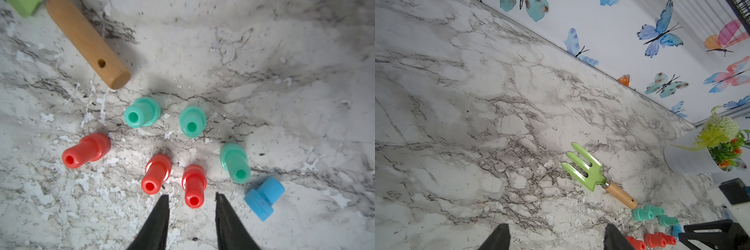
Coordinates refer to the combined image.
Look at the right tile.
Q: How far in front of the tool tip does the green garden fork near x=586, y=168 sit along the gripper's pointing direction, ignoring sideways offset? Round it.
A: 21 centimeters
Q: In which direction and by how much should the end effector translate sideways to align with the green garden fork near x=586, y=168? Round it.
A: Right: 7 centimeters
